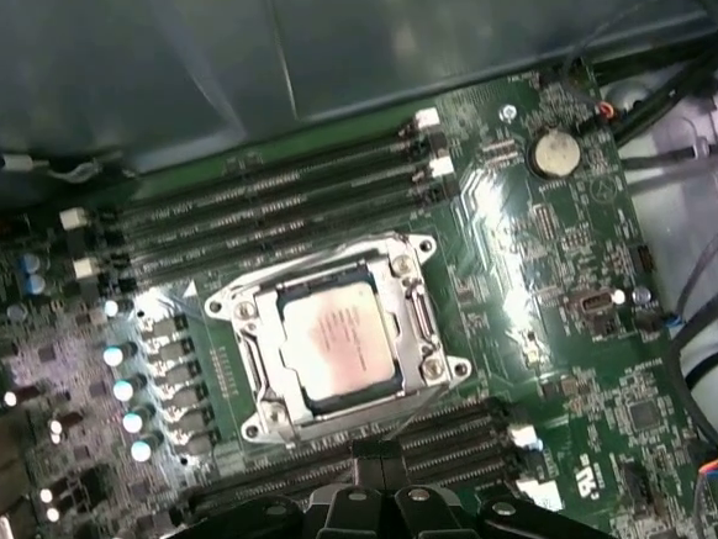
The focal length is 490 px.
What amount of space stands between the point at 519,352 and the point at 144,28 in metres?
0.18

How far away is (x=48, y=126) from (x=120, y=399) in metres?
0.11

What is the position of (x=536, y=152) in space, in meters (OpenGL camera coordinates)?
(0.077, 0.051, -0.213)

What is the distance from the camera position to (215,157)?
21.0cm

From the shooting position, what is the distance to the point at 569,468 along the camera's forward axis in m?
0.22

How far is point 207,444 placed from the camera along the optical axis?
20.2 cm

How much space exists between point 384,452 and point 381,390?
67 mm

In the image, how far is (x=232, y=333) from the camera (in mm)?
209

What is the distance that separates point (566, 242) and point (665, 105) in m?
0.08

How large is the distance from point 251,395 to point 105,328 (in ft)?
0.23

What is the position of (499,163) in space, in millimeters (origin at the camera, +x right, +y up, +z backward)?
(62, 47, -217)

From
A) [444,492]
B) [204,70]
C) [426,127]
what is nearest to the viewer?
[444,492]

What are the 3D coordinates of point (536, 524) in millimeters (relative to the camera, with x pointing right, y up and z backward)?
(37, -53, -101)

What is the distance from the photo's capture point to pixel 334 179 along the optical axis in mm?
210

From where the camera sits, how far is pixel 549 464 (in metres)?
0.22

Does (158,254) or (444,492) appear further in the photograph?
(158,254)

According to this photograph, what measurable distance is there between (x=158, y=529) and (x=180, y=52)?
187 millimetres

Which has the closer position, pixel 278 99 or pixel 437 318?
pixel 278 99

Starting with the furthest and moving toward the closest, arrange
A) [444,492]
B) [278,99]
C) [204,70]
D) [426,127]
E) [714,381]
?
[714,381], [426,127], [278,99], [204,70], [444,492]

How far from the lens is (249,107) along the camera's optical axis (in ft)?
0.58

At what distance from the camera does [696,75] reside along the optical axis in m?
0.23

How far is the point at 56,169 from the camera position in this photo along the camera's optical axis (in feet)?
0.58

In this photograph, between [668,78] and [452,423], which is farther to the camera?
[668,78]
